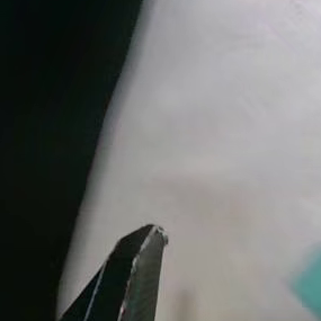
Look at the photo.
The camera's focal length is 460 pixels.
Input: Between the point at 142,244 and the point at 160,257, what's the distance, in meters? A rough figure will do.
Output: 0.02
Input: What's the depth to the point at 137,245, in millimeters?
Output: 96
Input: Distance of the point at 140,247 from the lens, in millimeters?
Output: 95
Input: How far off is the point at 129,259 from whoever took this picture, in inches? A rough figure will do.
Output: 4
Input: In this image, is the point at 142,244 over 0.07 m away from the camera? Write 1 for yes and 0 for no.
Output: 1
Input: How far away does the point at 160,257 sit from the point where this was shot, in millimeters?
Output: 119
